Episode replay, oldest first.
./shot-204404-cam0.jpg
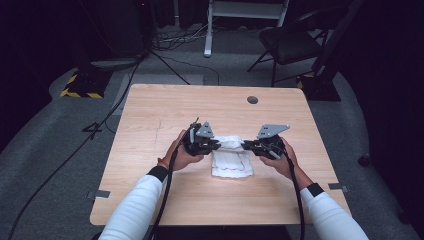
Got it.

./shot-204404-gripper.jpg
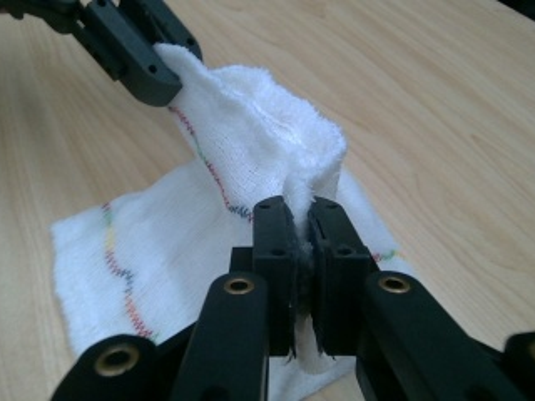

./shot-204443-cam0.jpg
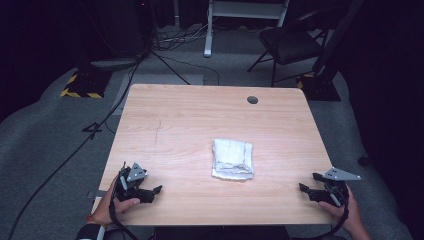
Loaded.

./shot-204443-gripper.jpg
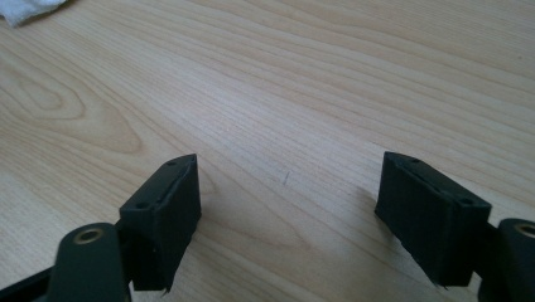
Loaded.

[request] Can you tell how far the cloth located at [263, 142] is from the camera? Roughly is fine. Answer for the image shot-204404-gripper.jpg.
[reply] 10cm
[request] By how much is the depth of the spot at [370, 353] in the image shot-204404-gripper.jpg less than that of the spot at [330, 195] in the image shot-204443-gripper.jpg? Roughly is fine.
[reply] 4cm
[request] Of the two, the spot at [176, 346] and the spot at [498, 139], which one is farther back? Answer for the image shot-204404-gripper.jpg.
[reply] The spot at [498, 139]
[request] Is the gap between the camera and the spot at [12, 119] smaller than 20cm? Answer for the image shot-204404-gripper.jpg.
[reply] No
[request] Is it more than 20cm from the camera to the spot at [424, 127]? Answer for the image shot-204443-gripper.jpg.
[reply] No
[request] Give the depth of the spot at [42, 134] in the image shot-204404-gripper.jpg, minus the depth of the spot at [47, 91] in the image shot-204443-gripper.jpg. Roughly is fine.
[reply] 10cm
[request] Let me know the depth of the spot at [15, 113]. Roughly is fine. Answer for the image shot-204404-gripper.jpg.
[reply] 24cm
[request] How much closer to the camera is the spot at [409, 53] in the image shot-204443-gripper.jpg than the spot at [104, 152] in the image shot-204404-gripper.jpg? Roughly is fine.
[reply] 8cm
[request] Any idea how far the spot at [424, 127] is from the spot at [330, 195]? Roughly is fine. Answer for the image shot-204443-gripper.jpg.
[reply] 6cm
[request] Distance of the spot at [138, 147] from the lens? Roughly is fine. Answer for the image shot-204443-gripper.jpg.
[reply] 12cm
